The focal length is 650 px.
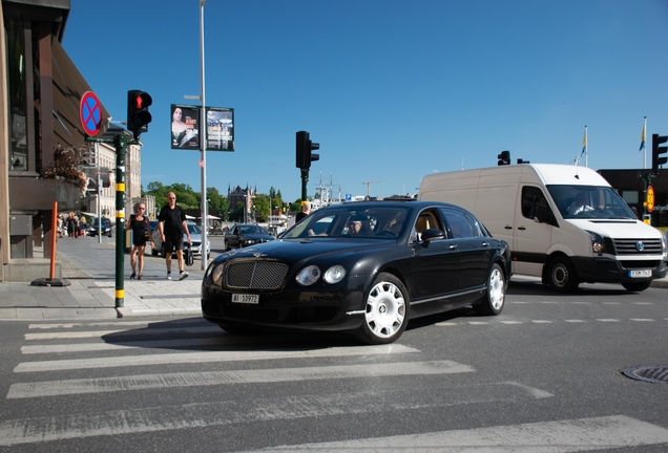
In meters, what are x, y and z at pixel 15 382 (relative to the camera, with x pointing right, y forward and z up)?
(-2.50, 5.09, -1.22)

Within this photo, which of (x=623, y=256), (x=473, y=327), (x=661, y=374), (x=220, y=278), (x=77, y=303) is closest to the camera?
(x=661, y=374)

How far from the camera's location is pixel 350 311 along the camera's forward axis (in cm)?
634

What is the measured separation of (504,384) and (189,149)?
587 inches

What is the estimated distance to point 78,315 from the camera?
923cm

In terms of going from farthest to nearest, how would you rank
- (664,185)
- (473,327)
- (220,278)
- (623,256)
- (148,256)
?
1. (664,185)
2. (148,256)
3. (623,256)
4. (473,327)
5. (220,278)

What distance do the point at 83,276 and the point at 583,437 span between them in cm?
1350

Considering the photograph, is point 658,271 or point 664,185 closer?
point 658,271

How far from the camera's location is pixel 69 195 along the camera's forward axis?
13.5 metres

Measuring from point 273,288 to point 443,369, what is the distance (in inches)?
71.5

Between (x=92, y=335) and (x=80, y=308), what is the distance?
2455mm

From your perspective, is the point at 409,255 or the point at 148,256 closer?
the point at 409,255

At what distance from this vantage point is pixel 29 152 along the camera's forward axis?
13.6 metres

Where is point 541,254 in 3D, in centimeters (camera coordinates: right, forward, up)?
(437, 1371, -59)

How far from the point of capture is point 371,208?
8.14m

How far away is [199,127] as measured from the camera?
18.6m

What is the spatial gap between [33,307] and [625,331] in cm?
826

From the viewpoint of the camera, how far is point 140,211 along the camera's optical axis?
50.8 feet

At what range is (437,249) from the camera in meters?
7.89

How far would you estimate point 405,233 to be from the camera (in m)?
7.50

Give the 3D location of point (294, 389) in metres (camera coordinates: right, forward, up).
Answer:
(-0.30, 4.94, -1.24)

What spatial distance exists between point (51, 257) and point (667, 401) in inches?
428

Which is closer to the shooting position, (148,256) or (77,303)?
(77,303)
